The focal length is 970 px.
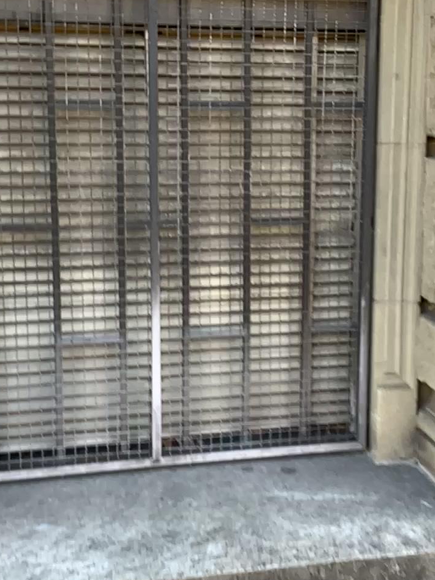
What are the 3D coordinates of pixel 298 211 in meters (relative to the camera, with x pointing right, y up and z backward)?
(0.26, 0.26, -3.15)

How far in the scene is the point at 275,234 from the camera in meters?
3.15

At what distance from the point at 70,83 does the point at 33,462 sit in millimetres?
1191

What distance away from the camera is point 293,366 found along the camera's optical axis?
324cm

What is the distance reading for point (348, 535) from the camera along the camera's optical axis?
8.71ft

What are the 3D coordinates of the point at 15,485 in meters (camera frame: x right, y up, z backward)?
(-0.60, -0.58, -3.02)

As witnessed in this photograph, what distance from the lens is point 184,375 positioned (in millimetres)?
3203

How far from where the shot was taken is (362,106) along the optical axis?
309 centimetres

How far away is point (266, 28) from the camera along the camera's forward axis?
2982 mm

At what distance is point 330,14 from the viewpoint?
3000mm

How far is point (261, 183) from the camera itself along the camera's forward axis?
10.2 ft

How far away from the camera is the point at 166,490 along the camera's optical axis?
9.71 ft

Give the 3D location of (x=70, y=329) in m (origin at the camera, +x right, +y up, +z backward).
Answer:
(-0.46, -0.12, -3.10)
